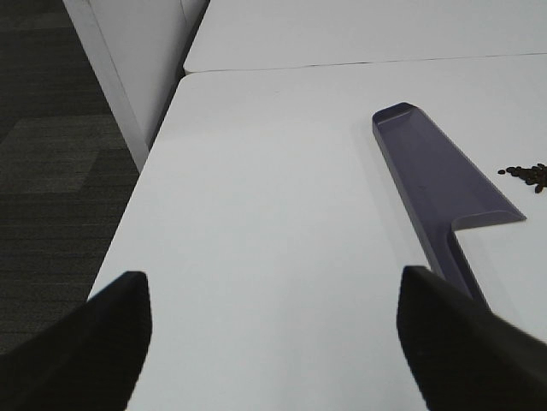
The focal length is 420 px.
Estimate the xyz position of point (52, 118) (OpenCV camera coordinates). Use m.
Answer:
(-0.957, -0.298, 1.857)

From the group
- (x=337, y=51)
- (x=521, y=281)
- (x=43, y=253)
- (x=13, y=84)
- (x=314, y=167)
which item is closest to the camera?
(x=521, y=281)

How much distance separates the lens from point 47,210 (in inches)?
58.54

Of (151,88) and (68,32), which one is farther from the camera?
(68,32)

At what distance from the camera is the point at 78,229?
4.625 feet

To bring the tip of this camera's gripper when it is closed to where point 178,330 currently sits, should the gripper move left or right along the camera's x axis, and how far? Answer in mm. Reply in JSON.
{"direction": "left", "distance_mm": 91}

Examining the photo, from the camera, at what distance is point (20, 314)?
1212mm

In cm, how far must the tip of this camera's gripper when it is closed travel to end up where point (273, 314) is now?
30.4

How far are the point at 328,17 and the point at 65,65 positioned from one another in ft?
5.864

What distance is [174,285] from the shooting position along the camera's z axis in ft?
1.461

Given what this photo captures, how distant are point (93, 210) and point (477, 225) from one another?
1.308 m

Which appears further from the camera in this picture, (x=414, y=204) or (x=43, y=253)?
(x=43, y=253)

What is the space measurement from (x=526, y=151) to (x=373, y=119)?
0.193 m

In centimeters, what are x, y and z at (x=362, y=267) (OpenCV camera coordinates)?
(9.4, 8.3, 43.7)

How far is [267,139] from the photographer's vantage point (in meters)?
0.595

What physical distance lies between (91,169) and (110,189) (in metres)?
0.153

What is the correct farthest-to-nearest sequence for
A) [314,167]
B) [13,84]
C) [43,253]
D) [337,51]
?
[13,84], [43,253], [337,51], [314,167]

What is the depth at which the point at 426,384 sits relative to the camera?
0.104 meters

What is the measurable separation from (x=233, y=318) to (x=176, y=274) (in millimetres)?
85

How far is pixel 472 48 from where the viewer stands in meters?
0.705

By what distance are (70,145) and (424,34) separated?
145.8 cm

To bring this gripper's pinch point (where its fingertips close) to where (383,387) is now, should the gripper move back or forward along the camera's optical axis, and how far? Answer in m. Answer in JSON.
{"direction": "forward", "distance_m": 0.234}

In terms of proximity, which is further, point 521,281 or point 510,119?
point 510,119

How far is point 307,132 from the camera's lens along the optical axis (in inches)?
23.56

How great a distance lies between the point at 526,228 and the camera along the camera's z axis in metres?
0.452

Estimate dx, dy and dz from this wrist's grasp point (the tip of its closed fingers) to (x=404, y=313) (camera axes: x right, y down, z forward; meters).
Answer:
(0.037, 0.003, -0.004)

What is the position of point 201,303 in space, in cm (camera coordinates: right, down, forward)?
(-7.1, 11.8, 42.8)
